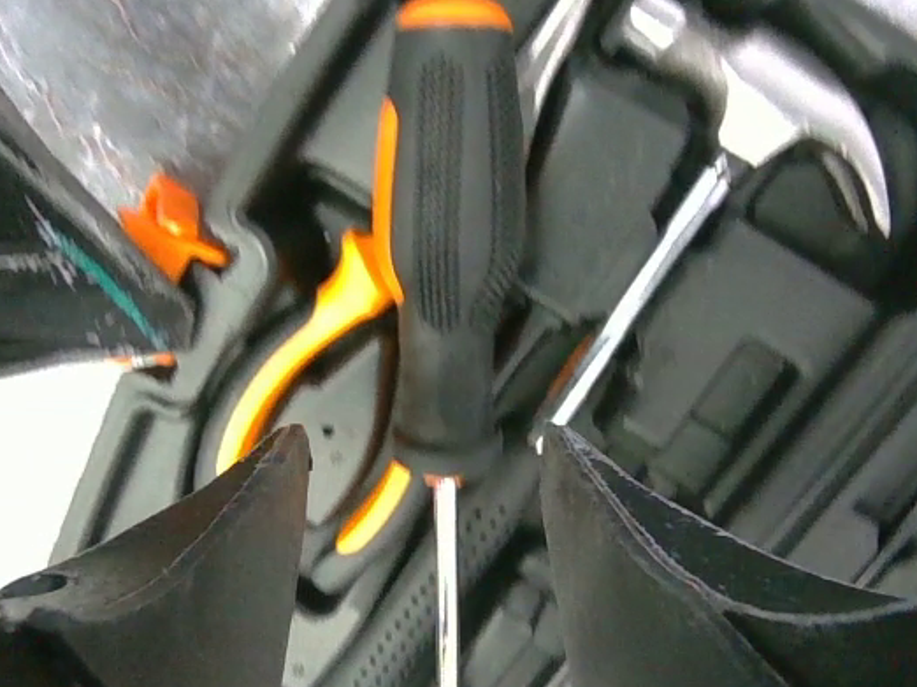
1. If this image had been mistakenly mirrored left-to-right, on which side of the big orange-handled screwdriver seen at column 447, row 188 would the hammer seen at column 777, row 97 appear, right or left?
Left.
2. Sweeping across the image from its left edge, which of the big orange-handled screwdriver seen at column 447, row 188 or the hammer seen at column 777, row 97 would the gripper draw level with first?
The big orange-handled screwdriver.
